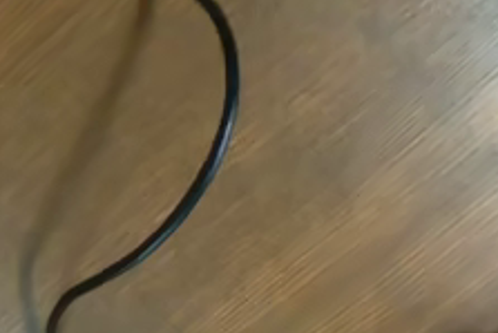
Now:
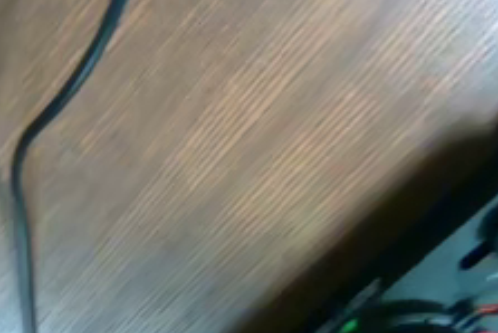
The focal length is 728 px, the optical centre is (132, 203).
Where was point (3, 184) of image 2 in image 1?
[36, 321]
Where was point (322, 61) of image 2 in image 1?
[348, 263]
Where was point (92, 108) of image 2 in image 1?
[133, 268]
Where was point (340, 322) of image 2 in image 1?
out of view
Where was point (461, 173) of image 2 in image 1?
out of view
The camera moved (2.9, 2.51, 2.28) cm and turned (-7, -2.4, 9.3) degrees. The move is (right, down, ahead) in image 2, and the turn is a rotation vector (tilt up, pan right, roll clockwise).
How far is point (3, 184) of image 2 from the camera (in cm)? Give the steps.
Same point in image 1: (36, 321)
Lens distortion: small
With the camera's turn undone = (36, 321) rotated by (7, 2.4, -9.3) degrees = (81, 242)
Disparity in x = 81 − 3 = 78 px
Pixels from centre = 81 − 132 = -51 px
Depth = (focal length × move right − pixels from centre × move ahead) ÷ disparity = (728 × 2.9 − (-51) × 2.28) ÷ 78 = (2111.2 − (-116.28)) ÷ 78 = 2227.48 ÷ 78 = 28.6 cm
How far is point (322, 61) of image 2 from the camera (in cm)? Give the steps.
Same point in image 1: (348, 263)
Lens distortion: small
With the camera's turn undone = (348, 263) rotated by (7, 2.4, -9.3) degrees = (381, 136)
Disparity in y = 136 − 61 = 75 px
Pixels from centre = 136 − 203 = -67 px
Depth = (focal length × move down − pixels from centre × move ahead) ÷ disparity = (728 × 2.51 − (-67) × 2.28) ÷ 75 = (1827.28 − (-152.76)) ÷ 75 = 1980.04 ÷ 75 = 26.4 cm
